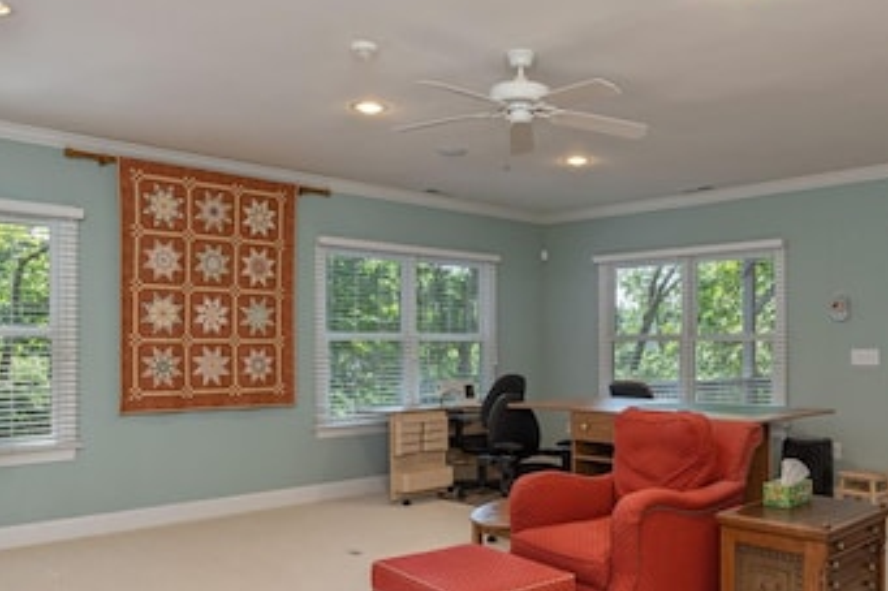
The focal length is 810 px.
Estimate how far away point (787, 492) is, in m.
3.307
